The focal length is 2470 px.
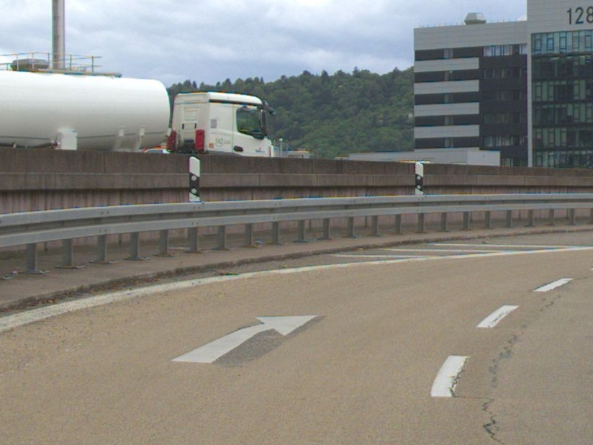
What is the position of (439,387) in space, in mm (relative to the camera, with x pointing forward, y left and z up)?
(15986, -927, -1063)

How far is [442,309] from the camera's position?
76.7 feet

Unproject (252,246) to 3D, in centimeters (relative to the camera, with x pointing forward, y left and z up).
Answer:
(3392, 61, -33)

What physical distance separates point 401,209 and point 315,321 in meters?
18.7

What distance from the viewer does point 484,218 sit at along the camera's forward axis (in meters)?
45.6

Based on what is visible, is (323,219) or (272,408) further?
(323,219)

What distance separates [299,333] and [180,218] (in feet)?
29.8

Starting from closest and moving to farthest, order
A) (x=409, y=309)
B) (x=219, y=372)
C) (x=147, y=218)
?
(x=219, y=372), (x=409, y=309), (x=147, y=218)

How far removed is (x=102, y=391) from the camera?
1495cm

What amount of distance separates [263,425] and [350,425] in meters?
0.50

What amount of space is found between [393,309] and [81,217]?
3545 mm

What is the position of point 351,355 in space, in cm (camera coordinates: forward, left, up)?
(1813, -41, -97)

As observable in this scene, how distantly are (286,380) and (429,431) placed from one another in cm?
266

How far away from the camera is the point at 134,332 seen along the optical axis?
63.0 ft

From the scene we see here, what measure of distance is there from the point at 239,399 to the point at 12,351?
295 cm

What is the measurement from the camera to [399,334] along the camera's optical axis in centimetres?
2027

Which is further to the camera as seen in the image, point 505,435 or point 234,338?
point 234,338

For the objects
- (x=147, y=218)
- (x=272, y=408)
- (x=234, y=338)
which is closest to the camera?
(x=272, y=408)

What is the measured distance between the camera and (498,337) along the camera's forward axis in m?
20.2

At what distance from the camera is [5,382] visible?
15223mm

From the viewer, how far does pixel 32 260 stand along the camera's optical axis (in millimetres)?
27438

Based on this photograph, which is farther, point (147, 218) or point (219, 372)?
point (147, 218)

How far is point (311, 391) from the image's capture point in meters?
15.5
